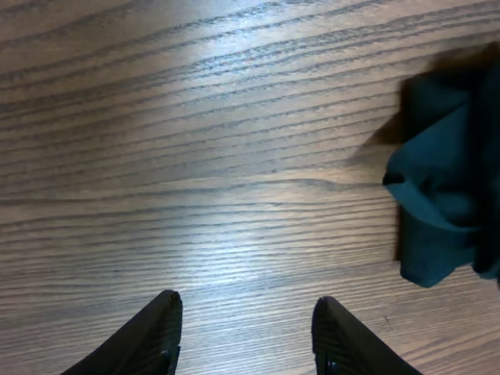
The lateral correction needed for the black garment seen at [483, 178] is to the right.
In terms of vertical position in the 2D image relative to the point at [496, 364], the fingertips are further up.
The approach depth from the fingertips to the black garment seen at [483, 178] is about 10.3 centimeters.
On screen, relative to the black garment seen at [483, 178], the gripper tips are lower.
